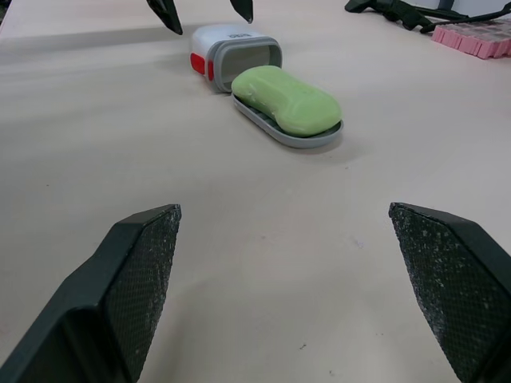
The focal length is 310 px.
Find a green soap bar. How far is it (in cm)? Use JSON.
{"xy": [304, 111], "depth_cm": 20.4}
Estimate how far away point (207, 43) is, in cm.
25.2
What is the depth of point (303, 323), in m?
0.12
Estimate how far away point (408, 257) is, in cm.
9.4
